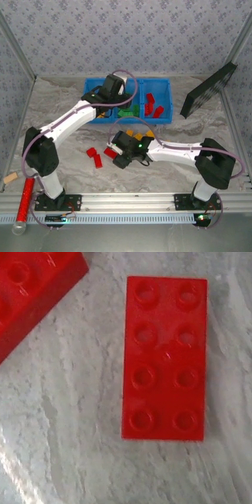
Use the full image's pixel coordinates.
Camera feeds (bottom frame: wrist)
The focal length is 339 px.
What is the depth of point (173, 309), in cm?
13.0
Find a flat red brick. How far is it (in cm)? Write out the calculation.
Location: (164, 371)
Edge pixels: (162, 440), (168, 277)
Size in pixels = √((168 − 162)² + (440 − 277)²) = 163 px
Real size ≈ 6.3 cm
Distance = focal length × real size ÷ size in pixels = 339 × 6.3 ÷ 163 = 13.1 cm
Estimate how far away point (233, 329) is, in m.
0.150
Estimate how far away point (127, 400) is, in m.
0.128
